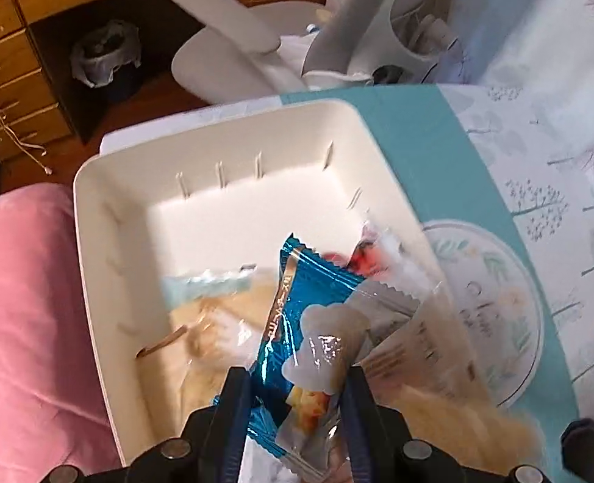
the point at 68,191 depth value ... 0.571 metres
the point at 512,167 depth value ... 0.436 metres
the point at 554,414 depth value ... 0.300 metres
the point at 224,458 depth value ... 0.072 metres
the point at 297,444 depth value ... 0.117 metres
the point at 563,175 depth value ... 0.450 metres
